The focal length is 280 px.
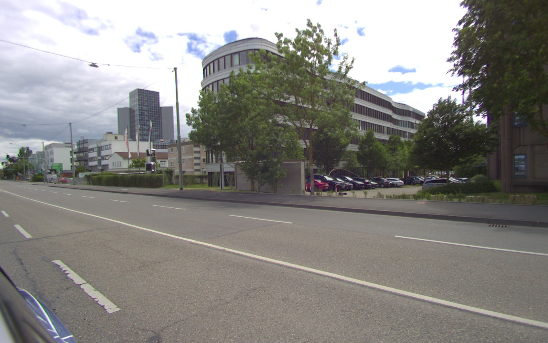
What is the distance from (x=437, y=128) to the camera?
2422cm

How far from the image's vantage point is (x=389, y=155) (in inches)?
2144

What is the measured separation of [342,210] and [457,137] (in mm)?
18128

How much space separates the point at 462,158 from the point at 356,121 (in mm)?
15640

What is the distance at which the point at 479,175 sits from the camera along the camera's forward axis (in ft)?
114

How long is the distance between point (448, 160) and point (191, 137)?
2193cm

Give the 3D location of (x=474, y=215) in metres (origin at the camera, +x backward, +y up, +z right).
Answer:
(-8.48, -1.30, 6.10)

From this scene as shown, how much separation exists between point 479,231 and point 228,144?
1508cm

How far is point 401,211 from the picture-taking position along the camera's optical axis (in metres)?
9.94

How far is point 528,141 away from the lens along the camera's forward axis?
20.0 metres

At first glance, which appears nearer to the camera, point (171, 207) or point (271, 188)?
point (171, 207)

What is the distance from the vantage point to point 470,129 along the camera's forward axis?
2348 cm

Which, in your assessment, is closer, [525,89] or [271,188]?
[525,89]

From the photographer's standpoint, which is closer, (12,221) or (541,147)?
(12,221)

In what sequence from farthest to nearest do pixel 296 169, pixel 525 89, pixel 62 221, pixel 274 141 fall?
pixel 296 169, pixel 274 141, pixel 525 89, pixel 62 221

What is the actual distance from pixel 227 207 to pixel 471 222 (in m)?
9.73

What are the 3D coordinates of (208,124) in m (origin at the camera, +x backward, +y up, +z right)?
(-22.55, 3.55, -4.87)

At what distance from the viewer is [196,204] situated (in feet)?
50.7

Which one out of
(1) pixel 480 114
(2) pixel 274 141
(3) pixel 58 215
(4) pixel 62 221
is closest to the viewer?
(4) pixel 62 221

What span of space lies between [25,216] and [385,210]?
46.4 feet

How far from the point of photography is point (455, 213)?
908 cm

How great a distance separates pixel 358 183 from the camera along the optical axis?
34.2m

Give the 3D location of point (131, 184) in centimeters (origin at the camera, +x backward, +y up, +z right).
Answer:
(-3327, -155, -1614)
